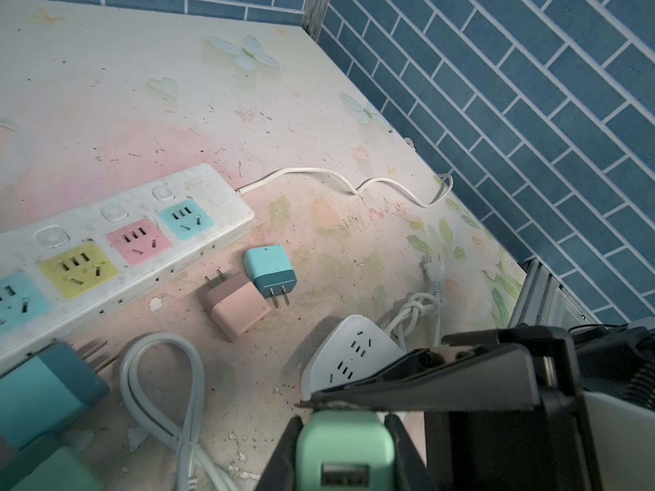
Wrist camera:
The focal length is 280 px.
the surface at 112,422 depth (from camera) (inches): 7.6
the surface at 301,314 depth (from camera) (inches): 11.6
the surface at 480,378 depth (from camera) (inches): 3.7
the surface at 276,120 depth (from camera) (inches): 18.0
